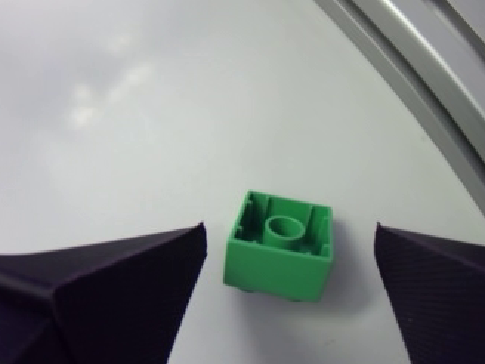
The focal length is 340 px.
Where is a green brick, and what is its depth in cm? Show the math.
Position in the image: (278, 259)
Opposite edges: (230, 237), (331, 258)
Size in the image = sqrt((331 - 230)^2 + (258 - 237)^2) = 103 px
Physical size ≈ 3.2 cm
Depth = focal length * physical size / size in the image = 340 * 3.2 / 103 = 10.6 cm
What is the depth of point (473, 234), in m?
0.131
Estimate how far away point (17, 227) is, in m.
0.123
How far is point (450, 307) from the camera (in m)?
0.059
